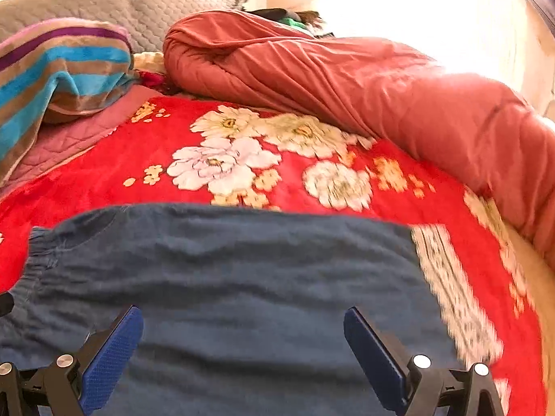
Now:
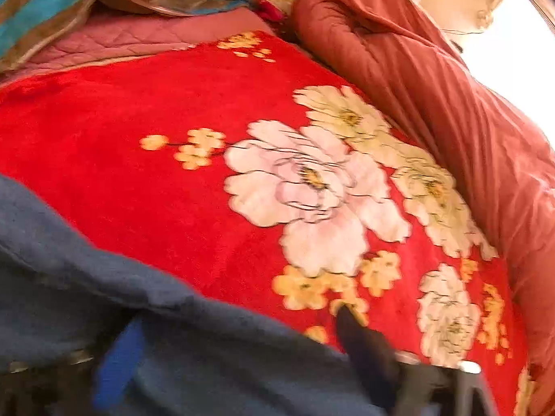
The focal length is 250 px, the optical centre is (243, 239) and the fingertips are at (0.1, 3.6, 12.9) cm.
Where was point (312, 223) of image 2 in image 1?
[220, 178]
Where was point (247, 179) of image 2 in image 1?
[181, 177]
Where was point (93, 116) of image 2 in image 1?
[87, 186]
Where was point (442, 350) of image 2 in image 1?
[339, 199]
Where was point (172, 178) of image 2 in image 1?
[147, 190]
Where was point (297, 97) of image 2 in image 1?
[192, 128]
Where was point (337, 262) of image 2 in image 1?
[239, 185]
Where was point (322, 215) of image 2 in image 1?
[225, 173]
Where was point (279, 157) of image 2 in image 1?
[193, 161]
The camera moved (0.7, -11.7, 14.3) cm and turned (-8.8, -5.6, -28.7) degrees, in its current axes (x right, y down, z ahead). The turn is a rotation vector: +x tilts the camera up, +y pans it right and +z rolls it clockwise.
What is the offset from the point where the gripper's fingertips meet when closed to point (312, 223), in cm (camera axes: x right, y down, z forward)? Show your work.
Match in image 1: (220, 178)
Lens distortion: small
With the camera's turn undone = (220, 178) rotated by (8.8, 5.6, 28.7) degrees = (287, 139)
Parallax in y = 139 - 223 = -84 px
Pixels from centre = 139 - 239 = -100 px
Depth = (focal length * move down - pixels from centre * move ahead) / parallax = (250 * (-11.7) - (-100) * 14.3) / (-84) = (-2925 - (-1430)) / (-84) = -1495 / (-84) = 17.8 cm
Right of the camera = (x - centre x) * depth / focal length = (312 - 243) * 17.8 / 250 = 4.9 cm
Down from the camera = (y - centre y) * depth / focal length = (223 - 239) * 17.8 / 250 = -1.1 cm
Offset = (right, down, depth) - fingertips = (4.9, -1.1, 17.8) - (0.1, 3.6, 12.9) = (4.8, -4.7, 4.9) cm
Between the fingers? no
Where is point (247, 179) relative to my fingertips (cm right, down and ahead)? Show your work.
Match in image 1: (181, 177)
Lens distortion: too large to triangulate
Depth by eye: about 17.5 cm
Right of the camera = (x - centre x) * depth / focal length = (247 - 243) * 17.5 / 250 = 0.3 cm
Down from the camera = (y - centre y) * depth / focal length = (179 - 239) * 17.5 / 250 = -4.2 cm
Offset = (right, down, depth) - fingertips = (0.3, -4.2, 17.5) - (0.1, 3.6, 12.9) = (0.2, -7.8, 4.6) cm
Between the fingers? no
